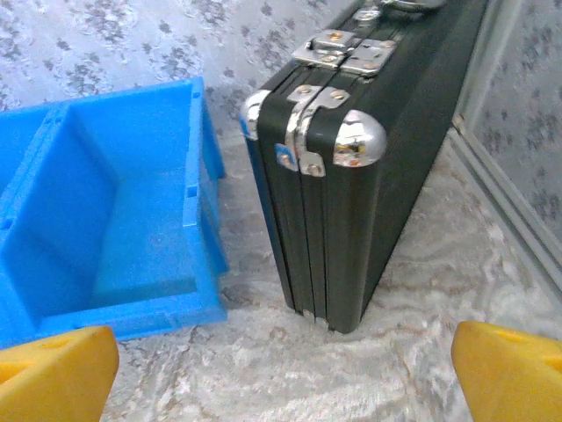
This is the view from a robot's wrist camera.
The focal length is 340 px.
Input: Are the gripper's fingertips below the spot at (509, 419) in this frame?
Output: no
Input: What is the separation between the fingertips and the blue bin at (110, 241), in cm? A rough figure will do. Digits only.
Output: 34
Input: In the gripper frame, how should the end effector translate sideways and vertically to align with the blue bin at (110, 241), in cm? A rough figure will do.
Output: 19 to the left / 12 down
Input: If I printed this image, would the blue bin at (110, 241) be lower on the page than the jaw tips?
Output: no
